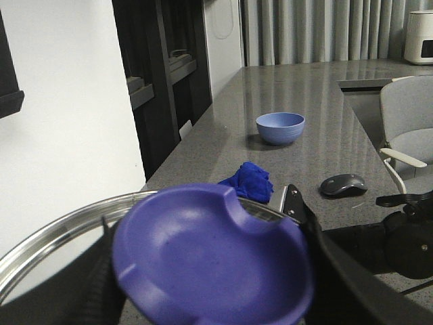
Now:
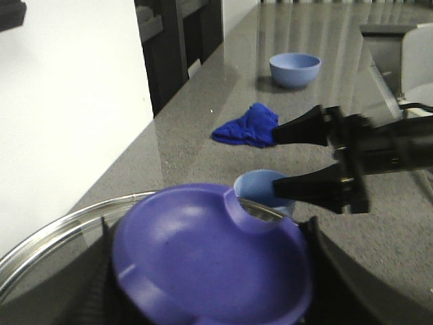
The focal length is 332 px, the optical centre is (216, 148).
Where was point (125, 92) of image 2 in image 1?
[117, 160]
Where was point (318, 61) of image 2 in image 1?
[302, 119]
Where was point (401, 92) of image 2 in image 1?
[386, 141]
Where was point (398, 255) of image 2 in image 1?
hidden
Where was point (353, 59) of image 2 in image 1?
[336, 114]
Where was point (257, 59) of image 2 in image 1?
[245, 118]
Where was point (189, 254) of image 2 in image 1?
moved
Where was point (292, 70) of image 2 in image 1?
[278, 128]
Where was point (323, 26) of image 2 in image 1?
[305, 85]
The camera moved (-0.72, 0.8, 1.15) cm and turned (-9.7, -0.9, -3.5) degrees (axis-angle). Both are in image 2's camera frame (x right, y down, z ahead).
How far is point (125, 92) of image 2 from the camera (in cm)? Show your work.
In image 1: (117, 160)
Lens distortion: small
Corrected for the turn = (117, 160) rotated by (9.7, 0.9, 3.5) degrees = (123, 98)
Shift in y = 98 - 92 = 6 px, too small to triangulate
Depth by eye ~ 70.9 cm
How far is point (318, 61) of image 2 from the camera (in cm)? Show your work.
In image 1: (302, 119)
Lens distortion: small
Corrected for the turn = (302, 119) rotated by (9.7, 0.9, 3.5) degrees = (314, 66)
Shift in y = 66 - 61 = 5 px, too small to triangulate
Depth by eye ~ 96.4 cm
